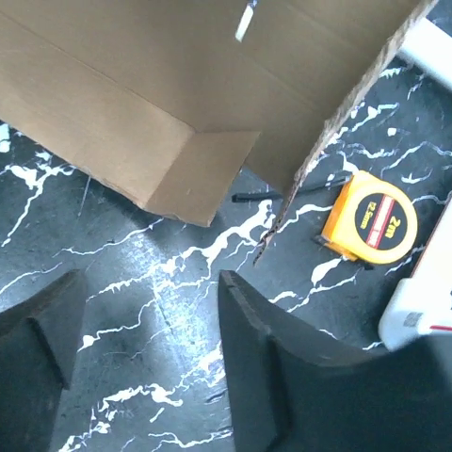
[request] Is the shortest distance from the cardboard located at 127,82 to the gripper's pointing ray at most 4.9 cm?
A) Yes
B) No
[reply] A
[request] Compared with the yellow tape measure, which side is the cardboard located at 127,82 on in the image, left or right?
A) left
B) right
[reply] A
[request] Along the gripper's pointing axis, does a displacement of 7.4 cm leave the fingertips short of the plane level with the cardboard located at 127,82?
A) No
B) Yes
[reply] B
[request] Picture-wise, is the cardboard located at 127,82 up or down from the yellow tape measure?
A) up
B) down
[reply] A
[request] If the gripper travels 5 cm the way it's pointing, do its fingertips stop short of the point level with the yellow tape measure?
A) No
B) Yes
[reply] B
